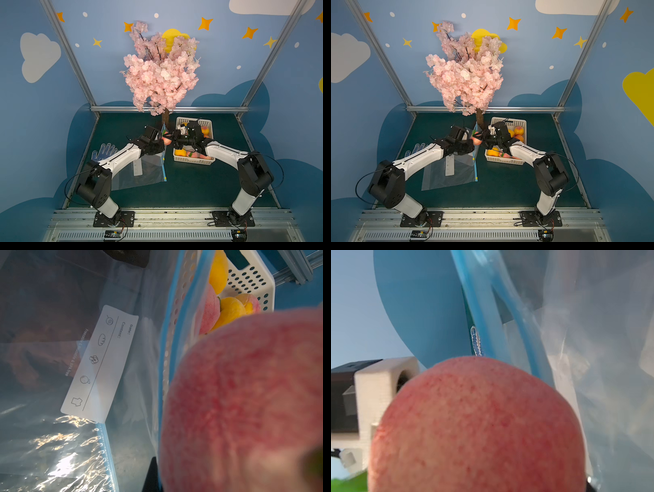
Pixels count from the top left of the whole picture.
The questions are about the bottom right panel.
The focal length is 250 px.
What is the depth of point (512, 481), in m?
0.068
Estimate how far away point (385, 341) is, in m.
0.636
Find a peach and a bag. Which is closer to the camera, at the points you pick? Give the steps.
Peach: at (477, 465), depth ≈ 6.9 cm
Bag: at (639, 291), depth ≈ 20.2 cm
Compare the depths: 6.9 < 20.2
Closer: peach
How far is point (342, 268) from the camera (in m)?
0.589
